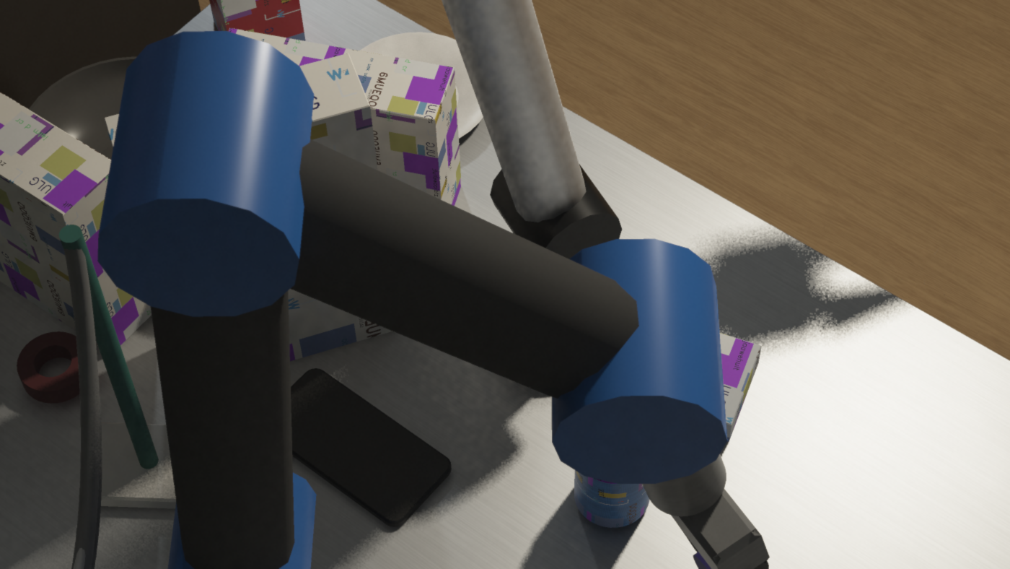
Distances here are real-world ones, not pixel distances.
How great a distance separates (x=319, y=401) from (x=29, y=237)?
27.1cm

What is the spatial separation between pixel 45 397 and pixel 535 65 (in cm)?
55.3

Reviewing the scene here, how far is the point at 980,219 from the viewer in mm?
2417

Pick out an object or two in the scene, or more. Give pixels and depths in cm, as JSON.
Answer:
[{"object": "phone", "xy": [362, 449], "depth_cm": 150.9}]

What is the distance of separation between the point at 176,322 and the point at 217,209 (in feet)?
0.44

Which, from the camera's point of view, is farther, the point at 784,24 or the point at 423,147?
the point at 784,24

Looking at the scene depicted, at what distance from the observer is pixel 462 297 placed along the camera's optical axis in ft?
3.22

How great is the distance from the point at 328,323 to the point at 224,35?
24.89 inches

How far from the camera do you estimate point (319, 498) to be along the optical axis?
1493 mm

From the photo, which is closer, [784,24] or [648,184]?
[648,184]

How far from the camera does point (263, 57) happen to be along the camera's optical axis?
935 millimetres

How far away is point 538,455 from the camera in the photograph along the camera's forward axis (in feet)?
4.96

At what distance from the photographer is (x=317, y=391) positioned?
1543 mm

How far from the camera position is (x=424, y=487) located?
4.882ft

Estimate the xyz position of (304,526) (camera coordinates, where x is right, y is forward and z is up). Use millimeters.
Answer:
(-140, 1289, -169)

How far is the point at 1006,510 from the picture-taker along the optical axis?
1.48 meters

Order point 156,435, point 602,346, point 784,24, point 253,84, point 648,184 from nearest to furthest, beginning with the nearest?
1. point 253,84
2. point 602,346
3. point 156,435
4. point 648,184
5. point 784,24

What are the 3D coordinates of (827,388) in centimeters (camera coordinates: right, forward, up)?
(27.0, 154.5, -8.7)
